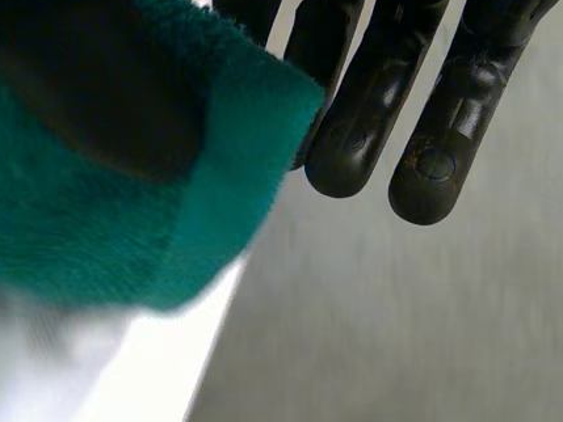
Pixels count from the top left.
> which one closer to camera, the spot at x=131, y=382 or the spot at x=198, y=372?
The nearer one is the spot at x=131, y=382.
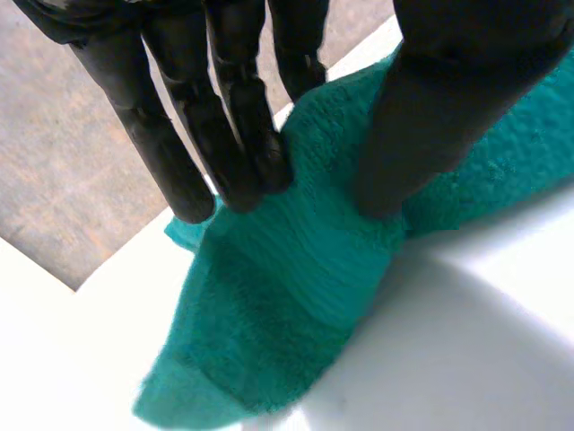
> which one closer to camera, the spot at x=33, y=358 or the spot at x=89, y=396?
The nearer one is the spot at x=89, y=396.
